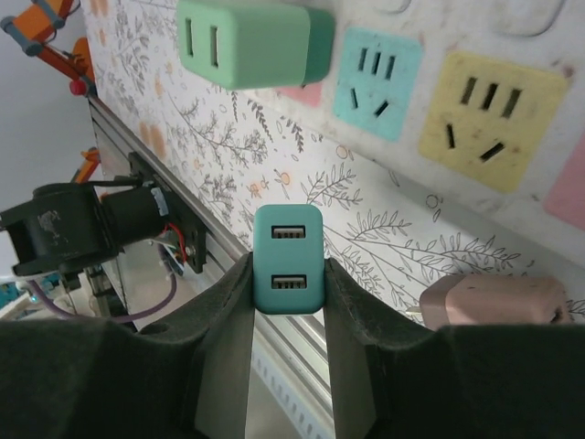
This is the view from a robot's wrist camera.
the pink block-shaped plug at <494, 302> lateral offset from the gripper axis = Right 72mm.
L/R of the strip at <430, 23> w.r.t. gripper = Right.
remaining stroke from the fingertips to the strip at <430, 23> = 33mm.
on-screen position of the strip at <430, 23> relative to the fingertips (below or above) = Above.
